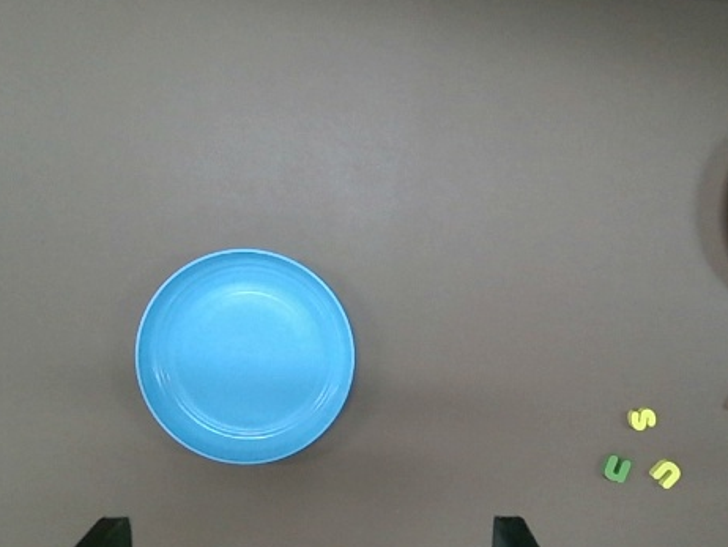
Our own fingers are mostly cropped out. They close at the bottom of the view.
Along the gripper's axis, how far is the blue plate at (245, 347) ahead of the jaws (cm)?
approximately 40.8 cm
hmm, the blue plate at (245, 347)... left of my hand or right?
left
